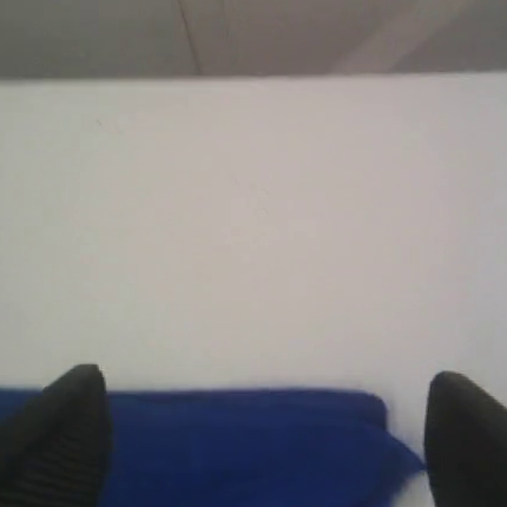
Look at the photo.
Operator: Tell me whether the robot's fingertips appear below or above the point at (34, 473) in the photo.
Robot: above
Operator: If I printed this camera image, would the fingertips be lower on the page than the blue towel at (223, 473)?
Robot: no
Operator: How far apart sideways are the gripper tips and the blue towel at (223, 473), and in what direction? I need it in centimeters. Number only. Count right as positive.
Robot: -2.0
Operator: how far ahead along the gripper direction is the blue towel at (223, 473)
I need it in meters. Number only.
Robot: 0.134
